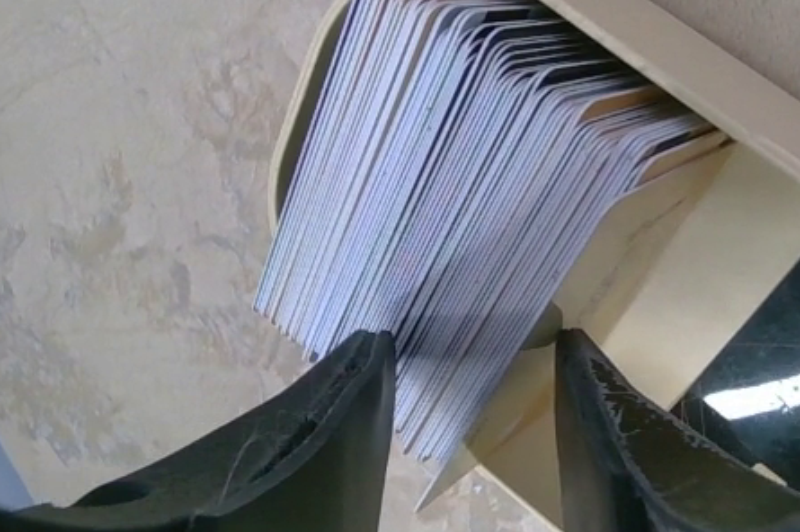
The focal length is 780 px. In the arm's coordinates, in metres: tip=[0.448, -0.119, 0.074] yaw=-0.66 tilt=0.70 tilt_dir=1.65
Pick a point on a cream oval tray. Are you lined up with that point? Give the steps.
Cream oval tray: pixel (694, 248)
Going straight down, the gripper lands at: (472, 346)
Error right in the picture ≈ 0.027 m
Error up in the picture ≈ 0.008 m
Picture right, in the arm's axes = (cos(yaw), sin(yaw)) = (cos(-0.66), sin(-0.66)) = (0.790, -0.613)
Picture up, in the arm's axes = (-sin(yaw), cos(yaw)) = (0.613, 0.790)
Move = error right × picture right + error up × picture up = 0.027 × (0.790, -0.613) + 0.008 × (0.613, 0.790) = (0.026, -0.010) m
Target = tip + move = (0.448, -0.119) + (0.026, -0.010) = (0.474, -0.129) m
Distance to move = √(0.026² + (-0.010)²) = 0.028 m
Lined up (within 0.02 m)? 0.028 ≥ 0.02, so no
